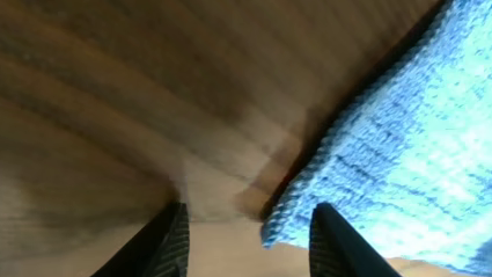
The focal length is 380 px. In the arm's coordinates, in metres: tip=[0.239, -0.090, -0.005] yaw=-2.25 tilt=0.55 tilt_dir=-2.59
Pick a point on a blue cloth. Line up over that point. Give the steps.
Blue cloth: pixel (455, 144)
Where the gripper would land: (223, 191)
Gap right in the picture ≈ 0.101 m
Gap up in the picture ≈ -0.023 m (measured in the arm's xy plane; from this camera angle, the point appears above the landing spot)
Picture right, in the arm's axes = (cos(yaw), sin(yaw)) = (cos(-2.25), sin(-2.25)) = (-0.628, -0.778)
Picture up, in the arm's axes = (-sin(yaw), cos(yaw)) = (0.778, -0.628)
Move = gap right * picture right + gap up * picture up = 0.101 * (-0.628, -0.778) + (-0.023) * (0.778, -0.628) = (-0.081, -0.064) m
Goal = tip + move = (0.239, -0.090) + (-0.081, -0.064) = (0.158, -0.154) m
Distance to move = sqrt((-0.081)^2 + (-0.064)^2) = 0.103 m
Lined up to begin with (within 0.02 m)? 0.103 >= 0.02, so no
